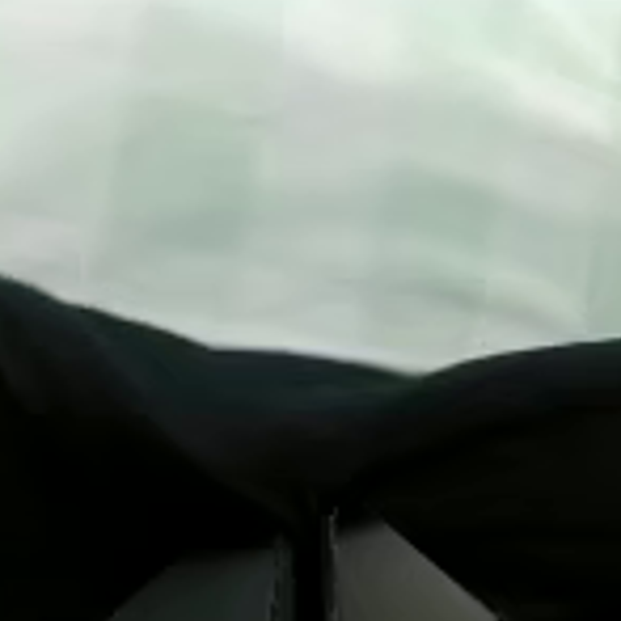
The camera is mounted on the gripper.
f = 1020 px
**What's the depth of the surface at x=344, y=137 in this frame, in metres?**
0.294 metres

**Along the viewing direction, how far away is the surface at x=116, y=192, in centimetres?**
26.9 centimetres

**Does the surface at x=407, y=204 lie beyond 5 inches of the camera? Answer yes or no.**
Yes

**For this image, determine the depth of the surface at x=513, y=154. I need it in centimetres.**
31.6 centimetres

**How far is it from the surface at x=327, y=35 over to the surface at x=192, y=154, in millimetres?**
54 millimetres

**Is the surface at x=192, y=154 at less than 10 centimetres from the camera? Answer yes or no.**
No

